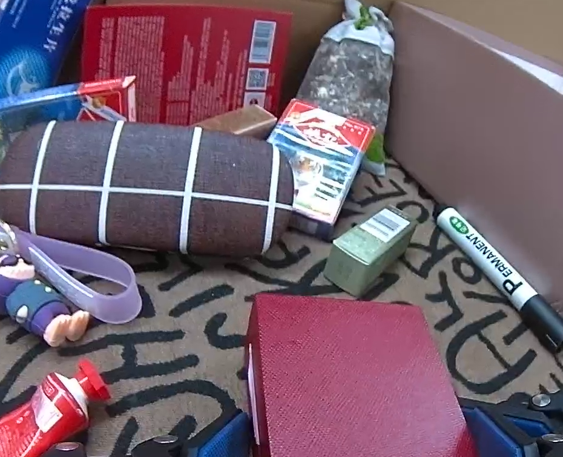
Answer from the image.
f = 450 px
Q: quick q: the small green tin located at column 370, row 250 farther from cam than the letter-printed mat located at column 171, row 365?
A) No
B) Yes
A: B) Yes
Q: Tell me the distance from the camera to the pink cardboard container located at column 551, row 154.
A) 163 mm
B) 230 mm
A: B) 230 mm
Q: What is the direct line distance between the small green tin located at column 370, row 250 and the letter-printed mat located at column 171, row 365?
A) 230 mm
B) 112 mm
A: B) 112 mm
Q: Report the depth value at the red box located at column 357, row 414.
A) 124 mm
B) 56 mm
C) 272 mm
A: A) 124 mm
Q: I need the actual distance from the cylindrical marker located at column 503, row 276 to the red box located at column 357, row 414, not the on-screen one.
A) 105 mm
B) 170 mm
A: B) 170 mm
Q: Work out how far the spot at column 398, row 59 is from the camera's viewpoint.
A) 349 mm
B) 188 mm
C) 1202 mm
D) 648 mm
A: A) 349 mm
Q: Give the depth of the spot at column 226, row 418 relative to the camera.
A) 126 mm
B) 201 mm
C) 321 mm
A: A) 126 mm
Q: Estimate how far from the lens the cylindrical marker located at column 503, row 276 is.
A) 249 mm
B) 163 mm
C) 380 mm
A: A) 249 mm
